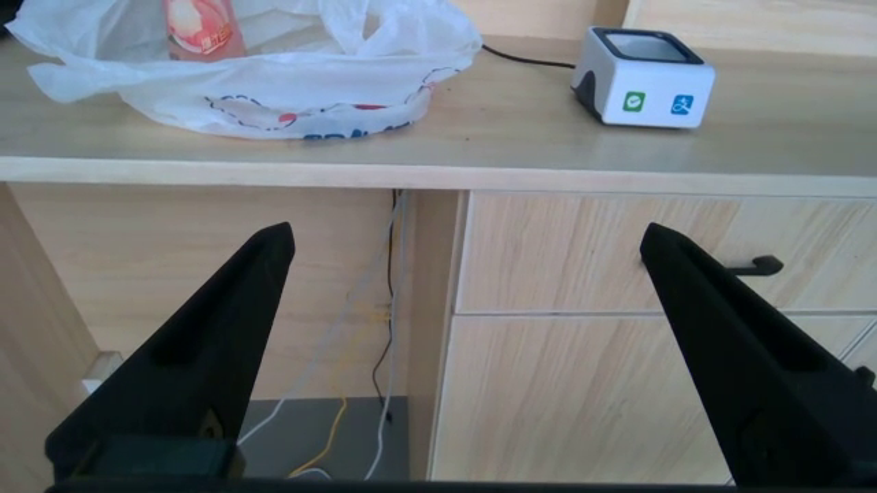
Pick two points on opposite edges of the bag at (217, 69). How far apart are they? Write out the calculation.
Real size ≈ 29.8 cm
Endpoints: (28, 69), (465, 69)
Size in pixels = 465 - 28 = 437 px
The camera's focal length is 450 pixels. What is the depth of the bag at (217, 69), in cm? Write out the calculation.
Distance from the camera = focal length × real size / size in pixels = 450 × 29.8 / 437 = 30.7 cm
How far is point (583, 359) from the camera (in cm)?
47.7
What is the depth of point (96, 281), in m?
0.929
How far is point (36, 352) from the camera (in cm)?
84.5
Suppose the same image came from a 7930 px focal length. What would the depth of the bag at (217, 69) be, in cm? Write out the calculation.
Distance from the camera = focal length × real size / size in pixels = 7930 × 29.8 / 437 = 540.8 cm
